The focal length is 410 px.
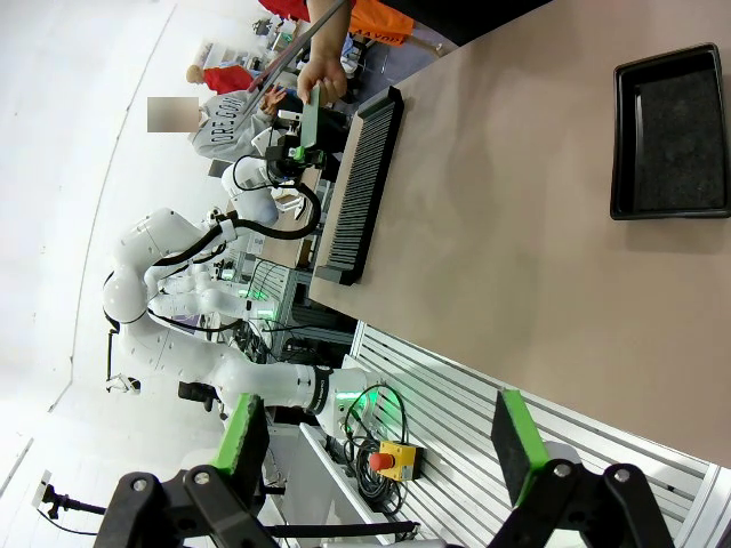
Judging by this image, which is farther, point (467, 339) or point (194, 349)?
point (194, 349)

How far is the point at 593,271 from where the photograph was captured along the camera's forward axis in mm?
398

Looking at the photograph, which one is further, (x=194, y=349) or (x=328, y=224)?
(x=328, y=224)

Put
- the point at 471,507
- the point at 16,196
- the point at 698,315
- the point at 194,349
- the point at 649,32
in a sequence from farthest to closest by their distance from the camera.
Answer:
the point at 16,196
the point at 194,349
the point at 471,507
the point at 649,32
the point at 698,315

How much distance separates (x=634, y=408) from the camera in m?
0.317

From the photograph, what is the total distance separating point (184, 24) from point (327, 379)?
201.43 inches

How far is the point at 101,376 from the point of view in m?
4.434

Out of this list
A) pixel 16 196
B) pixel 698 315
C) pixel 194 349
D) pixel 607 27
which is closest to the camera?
pixel 698 315

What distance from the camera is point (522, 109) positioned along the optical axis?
0.545 metres

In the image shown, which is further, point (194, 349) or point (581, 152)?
point (194, 349)

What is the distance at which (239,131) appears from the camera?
2.367 m

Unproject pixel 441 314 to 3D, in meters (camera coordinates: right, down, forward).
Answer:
(0.115, 0.049, 0.630)

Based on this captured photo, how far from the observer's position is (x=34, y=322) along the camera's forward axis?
3905 millimetres

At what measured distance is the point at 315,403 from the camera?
3.323ft

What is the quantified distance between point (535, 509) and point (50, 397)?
5.289m

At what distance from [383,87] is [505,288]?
3134mm

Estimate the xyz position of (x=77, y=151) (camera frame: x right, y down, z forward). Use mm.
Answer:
(-3435, -1561, 3841)

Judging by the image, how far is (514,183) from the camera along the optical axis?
1.765ft

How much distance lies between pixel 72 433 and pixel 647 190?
15.194 ft

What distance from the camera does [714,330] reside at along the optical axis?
26.0 cm

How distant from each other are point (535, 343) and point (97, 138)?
5.187 m

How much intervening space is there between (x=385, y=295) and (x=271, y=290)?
1.599 metres

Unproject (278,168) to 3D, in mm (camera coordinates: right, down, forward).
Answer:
(-191, -246, 846)
